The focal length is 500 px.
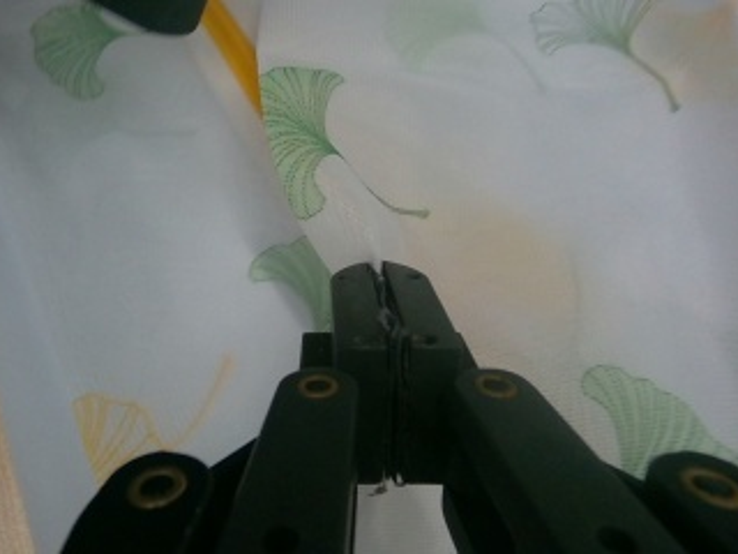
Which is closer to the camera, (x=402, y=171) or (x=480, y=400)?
(x=480, y=400)

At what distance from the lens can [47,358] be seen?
5.29 inches

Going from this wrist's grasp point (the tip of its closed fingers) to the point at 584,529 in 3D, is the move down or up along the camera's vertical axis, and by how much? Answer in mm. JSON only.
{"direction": "down", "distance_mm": 18}

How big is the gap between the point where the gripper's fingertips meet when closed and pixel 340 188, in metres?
0.06

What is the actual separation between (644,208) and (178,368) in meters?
0.15

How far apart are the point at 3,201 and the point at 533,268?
17.0cm

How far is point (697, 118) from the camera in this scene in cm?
17.5

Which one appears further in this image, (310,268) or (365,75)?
(365,75)

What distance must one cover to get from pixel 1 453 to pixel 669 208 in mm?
213

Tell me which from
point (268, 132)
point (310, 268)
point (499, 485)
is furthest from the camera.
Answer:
point (268, 132)

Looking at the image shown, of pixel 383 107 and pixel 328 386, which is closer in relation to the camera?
pixel 328 386

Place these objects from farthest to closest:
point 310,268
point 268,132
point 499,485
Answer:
point 268,132
point 310,268
point 499,485

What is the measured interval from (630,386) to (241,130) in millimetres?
142

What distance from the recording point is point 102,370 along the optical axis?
0.13 metres

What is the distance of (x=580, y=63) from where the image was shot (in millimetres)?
187

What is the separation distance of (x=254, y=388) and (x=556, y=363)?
0.08m

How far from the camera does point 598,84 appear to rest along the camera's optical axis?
0.18m

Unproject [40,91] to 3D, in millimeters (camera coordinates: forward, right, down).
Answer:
(175, -121, -69)

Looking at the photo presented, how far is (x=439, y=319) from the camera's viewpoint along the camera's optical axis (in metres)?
0.09

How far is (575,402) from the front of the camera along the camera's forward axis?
0.13 metres

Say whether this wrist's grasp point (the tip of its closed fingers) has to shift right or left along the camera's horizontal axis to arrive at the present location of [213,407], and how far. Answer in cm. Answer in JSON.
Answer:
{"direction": "left", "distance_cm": 4.2}

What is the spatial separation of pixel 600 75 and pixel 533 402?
156 mm

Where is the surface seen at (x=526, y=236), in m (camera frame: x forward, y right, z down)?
(0.154, 0.047, -0.012)

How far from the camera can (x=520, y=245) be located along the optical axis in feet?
0.50

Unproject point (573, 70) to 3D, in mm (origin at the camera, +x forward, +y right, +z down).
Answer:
(185, 73, -74)

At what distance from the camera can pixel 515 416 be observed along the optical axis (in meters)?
0.07

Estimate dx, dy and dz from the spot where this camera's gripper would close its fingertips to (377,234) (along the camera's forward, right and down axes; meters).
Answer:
(0.029, 0.001, -0.018)
